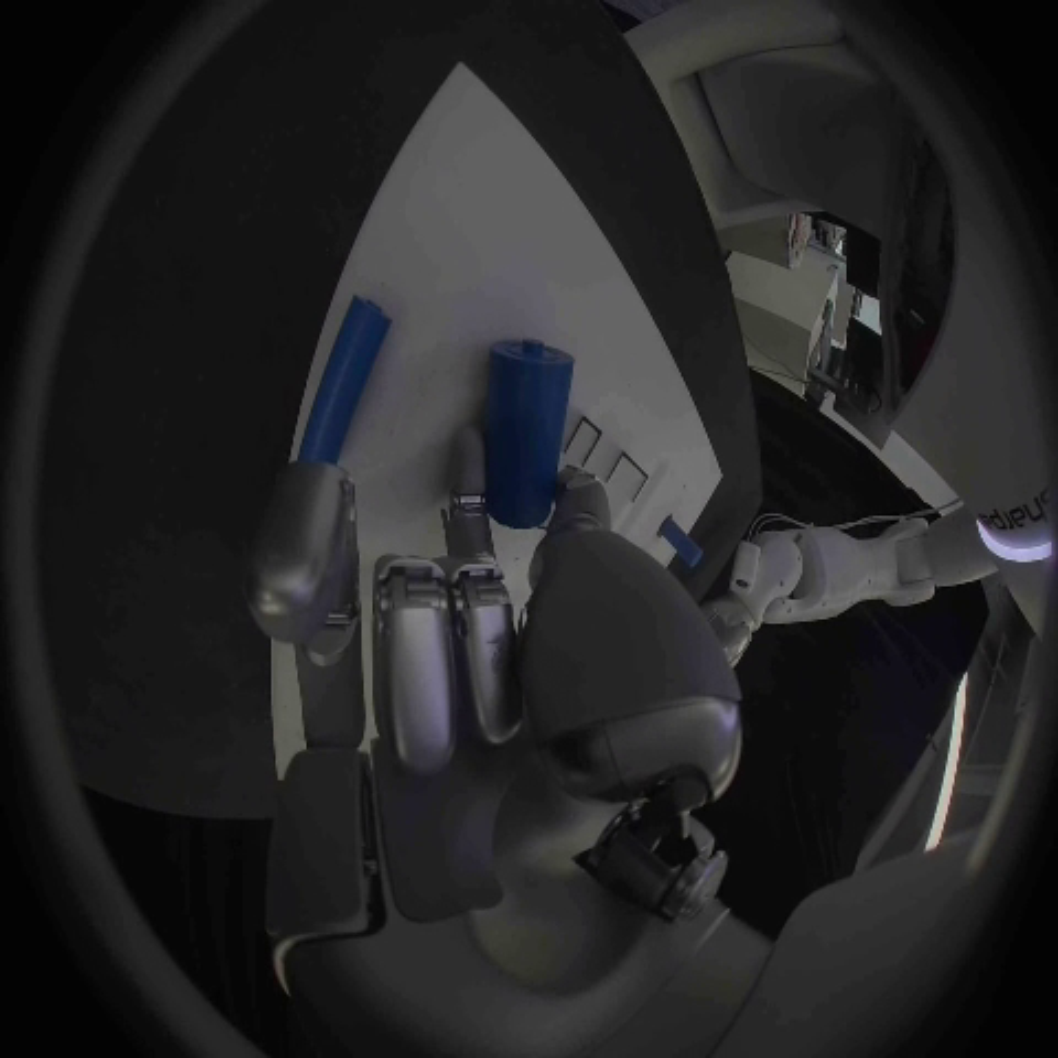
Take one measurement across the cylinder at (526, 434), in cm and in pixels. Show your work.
True size ≈ 3.1 cm
Endpoints: (483, 430), (562, 438)
Apparent size = √((562 − 483)² + (438 − 430)²) = 79 px
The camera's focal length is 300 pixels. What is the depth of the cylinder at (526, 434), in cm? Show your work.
Distance = focal length × true size ÷ apparent size = 300 × 3.1 ÷ 79 = 11.8 cm
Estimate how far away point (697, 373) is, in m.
0.201
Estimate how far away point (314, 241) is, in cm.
6.7
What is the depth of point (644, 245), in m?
0.127
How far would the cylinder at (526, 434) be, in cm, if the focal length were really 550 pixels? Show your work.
Distance = focal length × true size ÷ apparent size = 550 × 3.1 ÷ 79 = 21.6 cm
